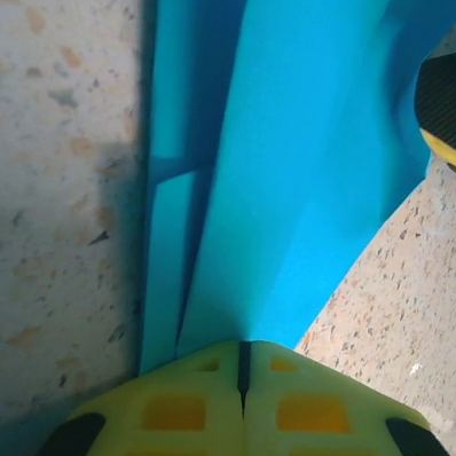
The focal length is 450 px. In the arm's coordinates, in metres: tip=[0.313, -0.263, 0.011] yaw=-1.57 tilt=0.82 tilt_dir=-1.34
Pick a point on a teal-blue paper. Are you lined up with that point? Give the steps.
Teal-blue paper: at (346, 8)
Going straight down, the gripper lands at: (233, 358)
Error right in the picture: about 0.015 m
Error up in the picture: about 0.069 m
Picture right, in the arm's axes = (cos(yaw), sin(yaw)) = (cos(-1.57), sin(-1.57)) = (0.001, -1.000)
Picture up, in the arm's axes = (-sin(yaw), cos(yaw)) = (1.000, 0.001)
Move = error right * picture right + error up * picture up = 0.015 * (0.001, -1.000) + 0.069 * (1.000, 0.001) = (0.069, -0.015) m
Goal = tip + move = (0.313, -0.263) + (0.069, -0.015) = (0.382, -0.278) m
Length of the move = sqrt(0.069^2 + (-0.015)^2) = 0.071 m
Lined up (within 0.02 m)? 0.071 >= 0.02, so no
